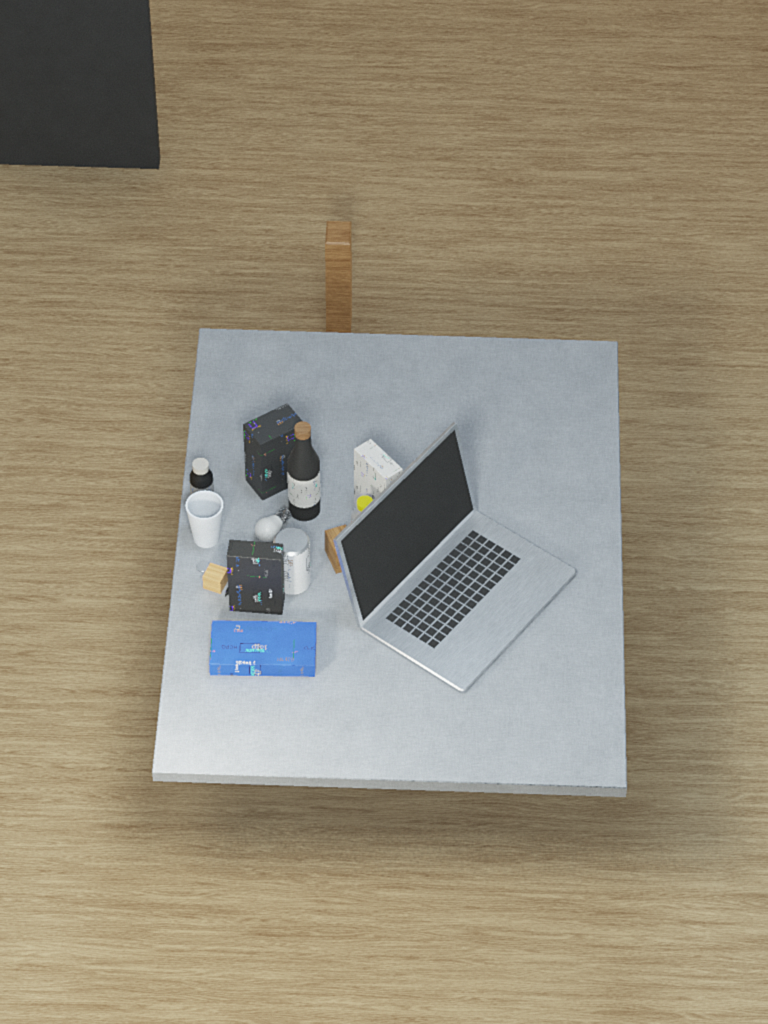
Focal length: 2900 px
### What's the depth to the bottle seen at (303,476)?
The camera is 17.4 feet from the bottle seen at (303,476).

### Before the grasp: does the bottle seen at (303,476) fit within a 0.09 feet grip aperture? Return a boolean.
false

### Do you know how wide the box seen at (256,577) is?
My estimate is 0.3 feet.

